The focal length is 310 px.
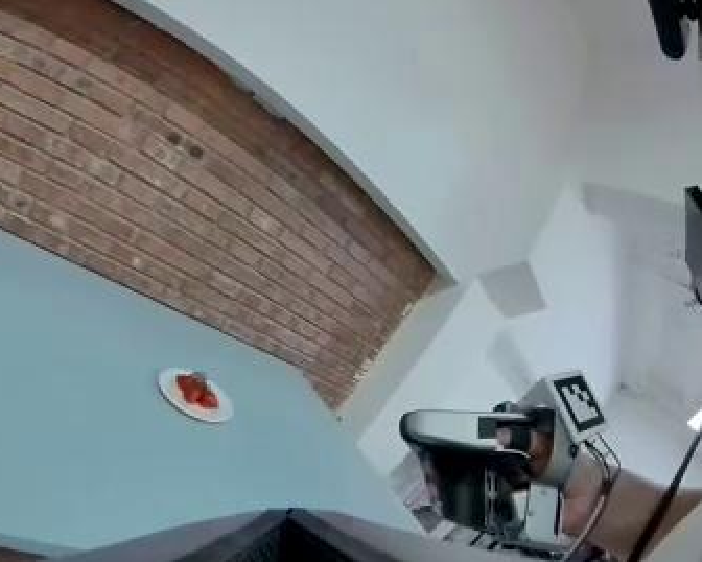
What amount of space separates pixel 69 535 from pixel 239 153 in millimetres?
967

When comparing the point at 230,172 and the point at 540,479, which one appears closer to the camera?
the point at 540,479

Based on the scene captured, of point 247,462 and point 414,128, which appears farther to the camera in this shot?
point 414,128

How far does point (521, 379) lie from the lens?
216.4 cm

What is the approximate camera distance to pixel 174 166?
2.635 ft

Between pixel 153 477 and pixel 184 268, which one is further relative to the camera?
pixel 184 268

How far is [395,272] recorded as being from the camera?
1.359 metres

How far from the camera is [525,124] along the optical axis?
1.276 meters

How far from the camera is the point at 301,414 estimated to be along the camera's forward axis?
78.6 cm

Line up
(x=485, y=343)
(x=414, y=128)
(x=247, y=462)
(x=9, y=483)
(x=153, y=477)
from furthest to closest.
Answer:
(x=485, y=343)
(x=414, y=128)
(x=247, y=462)
(x=153, y=477)
(x=9, y=483)

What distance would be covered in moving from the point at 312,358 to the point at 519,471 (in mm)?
1074

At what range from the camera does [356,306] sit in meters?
1.291

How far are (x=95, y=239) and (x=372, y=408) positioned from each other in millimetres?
1209

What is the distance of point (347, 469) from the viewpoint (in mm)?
652

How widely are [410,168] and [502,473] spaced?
989 millimetres

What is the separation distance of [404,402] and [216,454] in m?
1.051

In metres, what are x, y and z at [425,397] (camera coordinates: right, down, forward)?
(0.355, 0.521, 1.389)

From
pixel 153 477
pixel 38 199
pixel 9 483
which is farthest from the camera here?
pixel 38 199

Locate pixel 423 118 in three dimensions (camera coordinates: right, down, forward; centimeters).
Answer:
(24.3, -53.4, 103.8)

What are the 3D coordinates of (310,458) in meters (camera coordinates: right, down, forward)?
(-0.076, 0.370, 0.586)

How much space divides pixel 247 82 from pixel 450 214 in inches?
31.69

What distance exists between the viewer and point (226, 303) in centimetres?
98.2

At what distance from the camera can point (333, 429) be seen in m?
0.831
